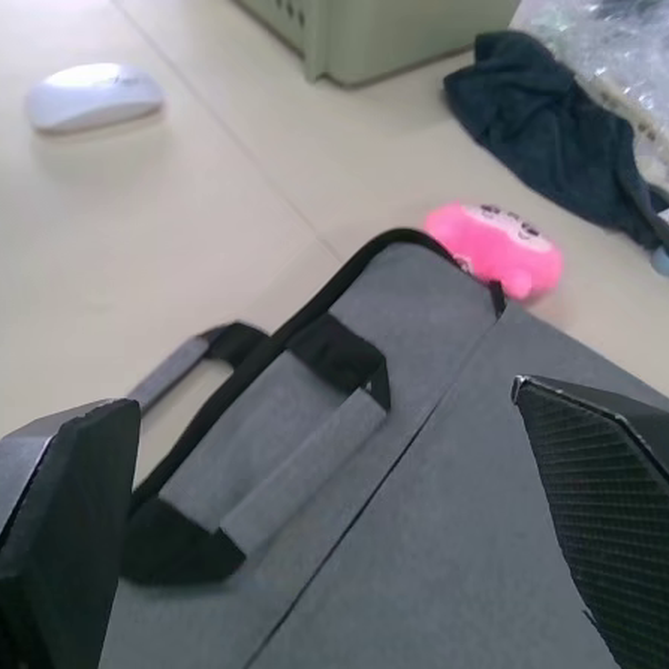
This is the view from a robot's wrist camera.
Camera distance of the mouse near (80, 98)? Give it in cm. 48.6
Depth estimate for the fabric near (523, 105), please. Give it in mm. 530
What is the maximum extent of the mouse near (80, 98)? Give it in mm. 109
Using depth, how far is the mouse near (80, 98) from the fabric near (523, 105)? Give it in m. 0.390
